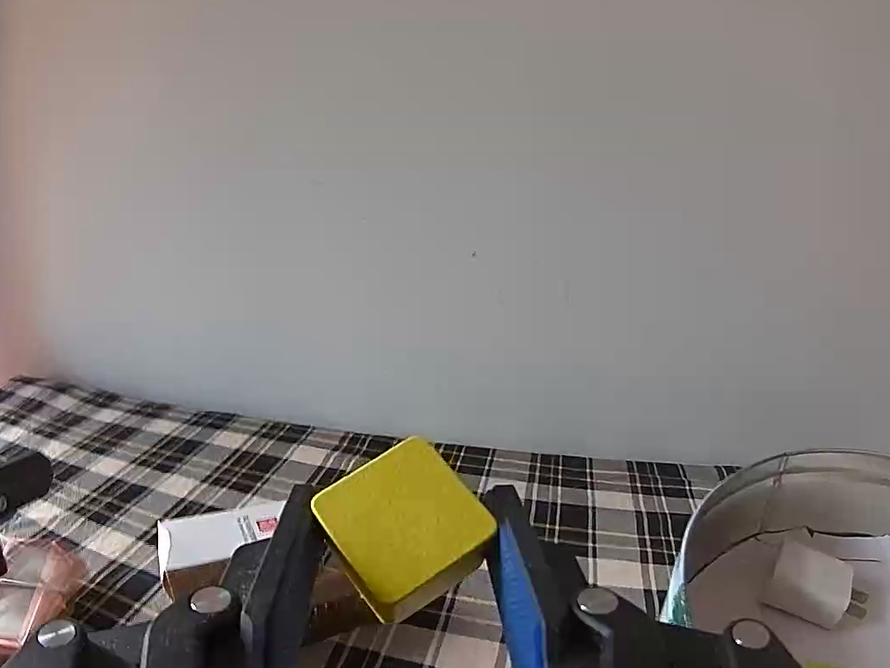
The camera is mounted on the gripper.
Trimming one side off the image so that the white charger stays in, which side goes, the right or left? left
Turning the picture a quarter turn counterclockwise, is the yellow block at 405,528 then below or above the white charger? below
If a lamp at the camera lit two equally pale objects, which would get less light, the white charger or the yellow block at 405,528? the white charger
